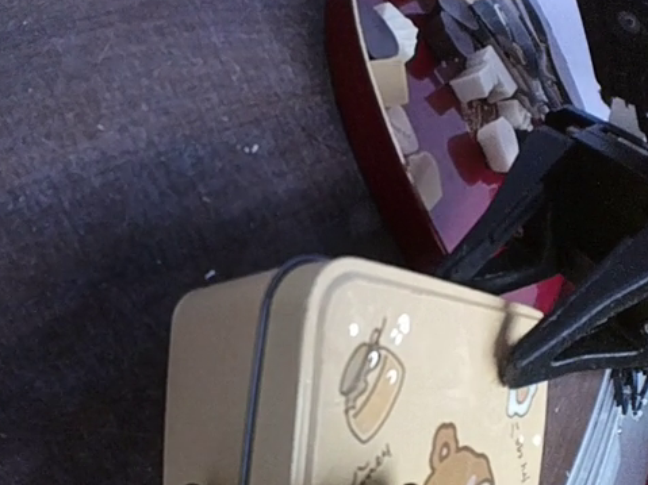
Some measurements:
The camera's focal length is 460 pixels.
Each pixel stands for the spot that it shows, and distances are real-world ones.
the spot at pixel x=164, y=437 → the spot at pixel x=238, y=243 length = 6.4 cm
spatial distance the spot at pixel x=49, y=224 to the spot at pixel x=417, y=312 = 9.6 cm
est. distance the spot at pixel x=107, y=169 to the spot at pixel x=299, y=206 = 7.0 cm
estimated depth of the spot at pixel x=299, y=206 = 16.5 cm
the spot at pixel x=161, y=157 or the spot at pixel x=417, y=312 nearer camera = the spot at pixel x=417, y=312
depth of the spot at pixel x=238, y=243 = 14.5 cm
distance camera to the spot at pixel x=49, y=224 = 10.5 cm
